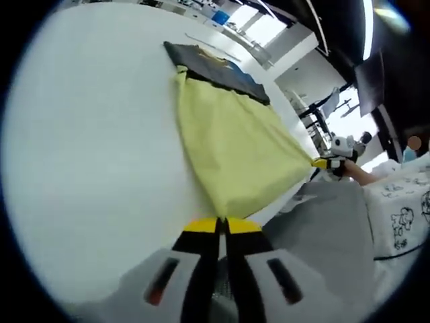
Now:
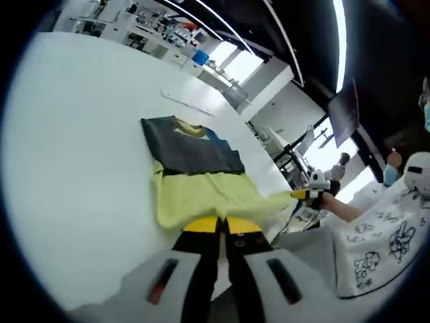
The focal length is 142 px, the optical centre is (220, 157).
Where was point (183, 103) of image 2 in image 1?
[206, 42]
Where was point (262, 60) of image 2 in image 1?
[285, 25]
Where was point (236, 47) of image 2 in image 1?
[257, 11]
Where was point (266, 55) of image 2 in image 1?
[289, 20]
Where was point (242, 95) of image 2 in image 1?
[264, 57]
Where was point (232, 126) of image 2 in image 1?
[256, 71]
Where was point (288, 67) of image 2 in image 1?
[312, 34]
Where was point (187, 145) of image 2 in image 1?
[212, 65]
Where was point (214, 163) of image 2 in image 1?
[239, 85]
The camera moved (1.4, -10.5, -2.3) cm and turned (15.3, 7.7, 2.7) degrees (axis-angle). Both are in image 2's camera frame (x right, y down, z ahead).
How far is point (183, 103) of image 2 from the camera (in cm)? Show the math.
Match in image 1: (206, 42)
Lens distortion: too large to triangulate
Estimated depth ≈ 53.3 cm
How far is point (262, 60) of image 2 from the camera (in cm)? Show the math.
Match in image 1: (285, 25)
Lens distortion: too large to triangulate
Estimated depth ≈ 485.3 cm
